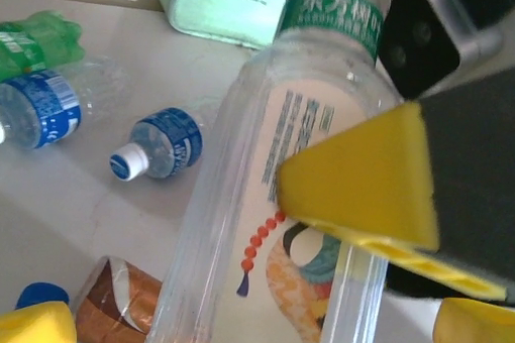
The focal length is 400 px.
To slide the smaller blue-labelled bottle located at (164, 142) toward the centre of the photo, which side of it should I push, right or left?
left
To close the sideways distance to the smaller blue-labelled bottle located at (164, 142), should the arm shift left or right as seen by the wrist camera?
left
If a horizontal line swept up the image from its bottom edge, which would it touch first, the brown-labelled bottle located at (125, 302) or the crushed green bottle located at (13, 43)?
the brown-labelled bottle
To stop the crushed green bottle located at (13, 43) from being pushed sideways into the brown-labelled bottle located at (125, 302), which side of the crushed green bottle located at (13, 43) should a stopper go on, left or right, as the camera sees it?
right
If sunlight bounced off a mirror at the brown-labelled bottle located at (125, 302) and landed on the crushed green bottle located at (13, 43), which way in the frame would the reflected light travel, left or right?
left
If the rule is 'grab the smaller blue-labelled bottle located at (164, 142) unless it is farther from the camera than the brown-labelled bottle located at (125, 302)', should the smaller blue-labelled bottle located at (164, 142) be grabbed?
no
